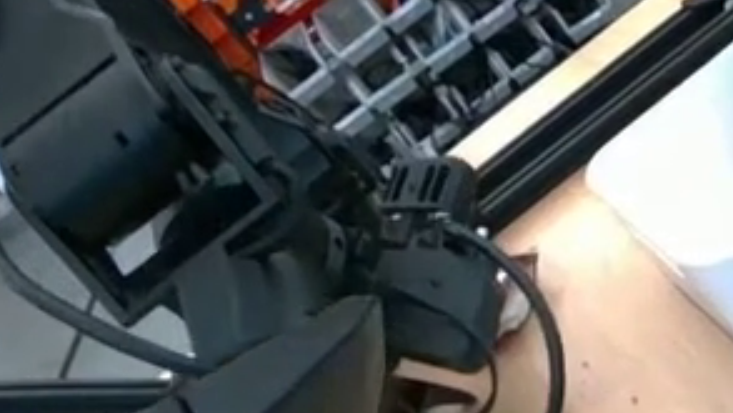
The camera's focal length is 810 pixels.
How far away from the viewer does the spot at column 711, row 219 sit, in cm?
The camera is 43.8 centimeters from the spot at column 711, row 219.
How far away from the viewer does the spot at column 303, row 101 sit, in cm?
That's 223.5 centimeters.
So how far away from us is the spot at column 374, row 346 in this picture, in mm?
Around 102 millimeters.
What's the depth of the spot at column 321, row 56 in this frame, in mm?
It's about 2219 millimeters away.
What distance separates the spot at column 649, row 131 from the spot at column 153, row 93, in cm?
approx 25.4 centimeters
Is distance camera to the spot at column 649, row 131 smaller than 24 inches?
Yes
